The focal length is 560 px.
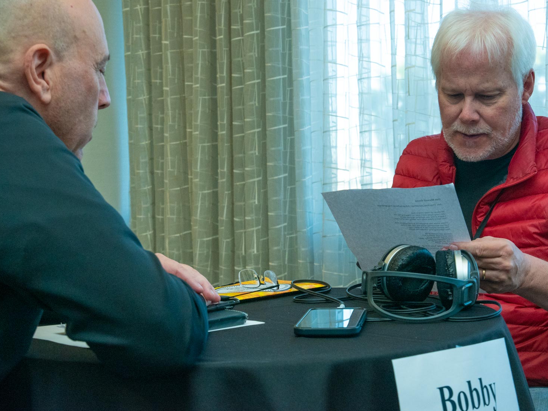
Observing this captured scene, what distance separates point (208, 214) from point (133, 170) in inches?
18.6

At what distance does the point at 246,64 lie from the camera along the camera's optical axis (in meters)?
2.35

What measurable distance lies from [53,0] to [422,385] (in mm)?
795

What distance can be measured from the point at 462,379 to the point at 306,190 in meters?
1.55

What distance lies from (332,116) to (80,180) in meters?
1.62

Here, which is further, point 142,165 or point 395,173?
point 142,165

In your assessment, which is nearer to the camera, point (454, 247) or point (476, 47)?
point (454, 247)

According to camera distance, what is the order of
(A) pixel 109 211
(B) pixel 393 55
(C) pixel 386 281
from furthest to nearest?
(B) pixel 393 55, (C) pixel 386 281, (A) pixel 109 211

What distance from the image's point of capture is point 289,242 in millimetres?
2317

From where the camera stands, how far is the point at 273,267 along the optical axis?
2.31 metres

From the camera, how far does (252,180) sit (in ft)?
7.71

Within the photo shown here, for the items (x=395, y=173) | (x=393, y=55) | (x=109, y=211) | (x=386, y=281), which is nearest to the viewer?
(x=109, y=211)

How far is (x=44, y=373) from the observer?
80 centimetres

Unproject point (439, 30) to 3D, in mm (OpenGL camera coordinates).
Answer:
(424, 446, -1408)

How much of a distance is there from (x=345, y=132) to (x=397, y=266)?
131cm

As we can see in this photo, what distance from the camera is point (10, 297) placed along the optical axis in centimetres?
75

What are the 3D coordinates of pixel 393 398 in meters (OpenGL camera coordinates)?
(0.16, -0.25, -0.73)

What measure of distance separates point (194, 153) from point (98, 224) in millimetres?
1845

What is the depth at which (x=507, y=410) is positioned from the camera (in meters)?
0.79

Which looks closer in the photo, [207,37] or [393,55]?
[393,55]

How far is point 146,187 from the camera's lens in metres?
2.65

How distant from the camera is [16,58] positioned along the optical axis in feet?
2.81

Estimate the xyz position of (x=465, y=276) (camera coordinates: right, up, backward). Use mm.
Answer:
(322, -118, -929)
